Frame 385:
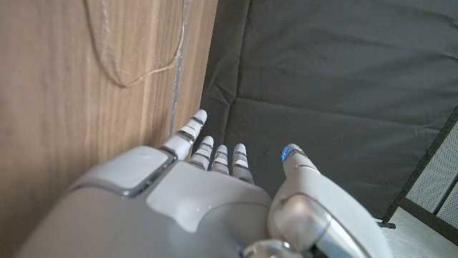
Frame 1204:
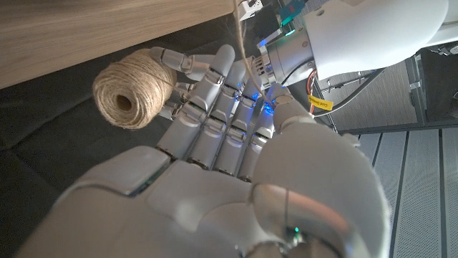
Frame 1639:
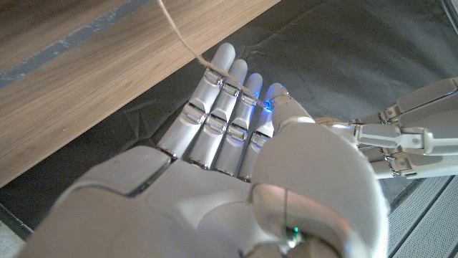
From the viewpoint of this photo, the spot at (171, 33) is 32 cm away.
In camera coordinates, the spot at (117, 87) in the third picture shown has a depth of 35 cm.
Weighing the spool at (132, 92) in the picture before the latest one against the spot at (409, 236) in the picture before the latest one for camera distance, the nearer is the spool at (132, 92) in the picture before the latest one.
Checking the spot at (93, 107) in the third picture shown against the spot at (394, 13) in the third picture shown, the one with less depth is the spot at (93, 107) in the third picture shown.
